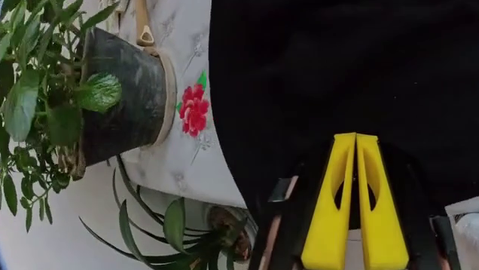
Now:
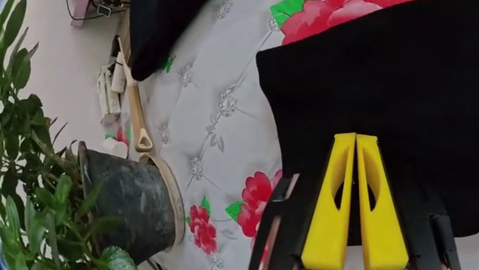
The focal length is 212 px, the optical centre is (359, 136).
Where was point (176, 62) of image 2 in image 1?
out of view
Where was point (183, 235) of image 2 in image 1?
[170, 126]
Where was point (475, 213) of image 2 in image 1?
[469, 48]
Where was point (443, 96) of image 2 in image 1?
out of view
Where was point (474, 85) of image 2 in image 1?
out of view
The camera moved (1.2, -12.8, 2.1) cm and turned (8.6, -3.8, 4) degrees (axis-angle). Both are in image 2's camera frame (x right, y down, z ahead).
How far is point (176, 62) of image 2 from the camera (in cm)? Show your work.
In image 1: out of view, so can't triangulate
Depth by eye ~ 27.1 cm
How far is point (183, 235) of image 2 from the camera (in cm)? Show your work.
In image 1: (170, 126)
Lens distortion: too large to triangulate
Depth by eye ~ 27.3 cm
